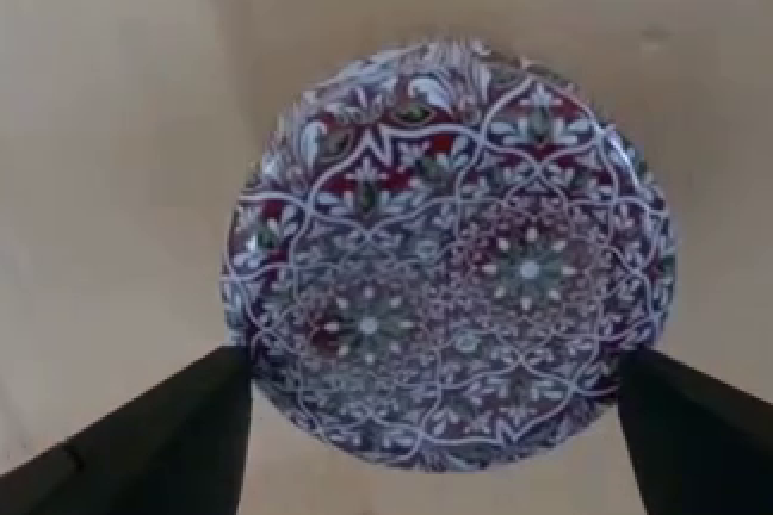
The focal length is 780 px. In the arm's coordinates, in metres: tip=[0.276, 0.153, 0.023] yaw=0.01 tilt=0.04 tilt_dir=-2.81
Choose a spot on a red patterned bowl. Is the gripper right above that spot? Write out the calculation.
Red patterned bowl: pixel (447, 256)
Spot straight below the gripper: (449, 381)
Gap right in the picture ≈ -0.002 m
Gap up in the picture ≈ 0.020 m
Picture right, in the arm's axes = (cos(yaw), sin(yaw)) = (cos(0.01), sin(0.01)) = (1.000, 0.010)
Picture up, in the arm's axes = (-sin(yaw), cos(yaw)) = (-0.010, 1.000)
Move = gap right * picture right + gap up * picture up = -0.002 * (1.000, 0.010) + 0.020 * (-0.010, 1.000) = (-0.002, 0.020) m
Target = tip + move = (0.276, 0.153) + (-0.002, 0.020) = (0.274, 0.173) m
Distance to move = sqrt((-0.002)^2 + 0.020^2) = 0.02010 m
Lined up (within 0.02 m)? 0.02010 >= 0.02, so no
